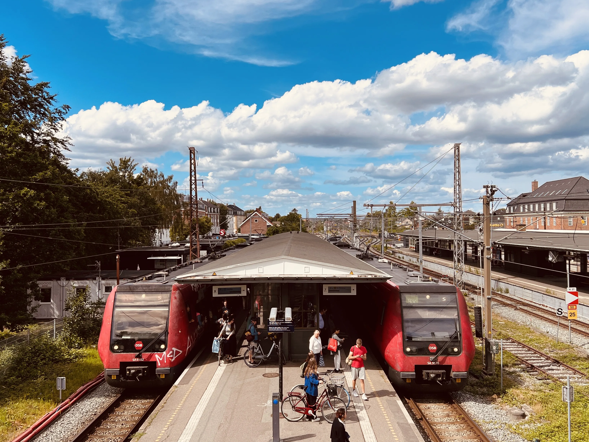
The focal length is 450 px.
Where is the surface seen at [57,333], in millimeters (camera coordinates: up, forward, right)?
(-5192, 21255, -10868)

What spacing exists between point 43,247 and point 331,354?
1630 cm

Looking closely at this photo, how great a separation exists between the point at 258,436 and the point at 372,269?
6.28m

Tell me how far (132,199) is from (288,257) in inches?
1419

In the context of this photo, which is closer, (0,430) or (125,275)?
(0,430)

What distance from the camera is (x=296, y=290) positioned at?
47.9ft

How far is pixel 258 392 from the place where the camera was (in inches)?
479

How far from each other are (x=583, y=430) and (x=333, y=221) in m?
49.5

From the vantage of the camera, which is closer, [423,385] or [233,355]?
[423,385]

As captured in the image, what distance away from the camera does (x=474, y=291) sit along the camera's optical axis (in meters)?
33.6

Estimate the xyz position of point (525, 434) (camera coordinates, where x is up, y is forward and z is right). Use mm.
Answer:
(-5044, 10449, 5475)

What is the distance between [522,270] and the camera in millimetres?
43376

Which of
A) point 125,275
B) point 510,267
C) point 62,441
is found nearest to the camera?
point 62,441

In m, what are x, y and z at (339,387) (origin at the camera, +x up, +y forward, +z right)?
(-4.45, 11.99, 1.21)

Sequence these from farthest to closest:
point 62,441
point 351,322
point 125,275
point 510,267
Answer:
point 510,267, point 125,275, point 351,322, point 62,441

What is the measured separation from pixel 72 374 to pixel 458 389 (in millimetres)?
12988

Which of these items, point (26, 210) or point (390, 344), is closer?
point (390, 344)

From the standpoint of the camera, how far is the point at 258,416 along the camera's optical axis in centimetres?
1067

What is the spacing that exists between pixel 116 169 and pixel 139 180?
2745 millimetres

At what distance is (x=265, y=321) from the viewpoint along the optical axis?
15068mm

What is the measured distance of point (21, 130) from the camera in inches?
871

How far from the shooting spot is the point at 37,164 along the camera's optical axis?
23194 mm

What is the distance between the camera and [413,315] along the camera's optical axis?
12.2 m
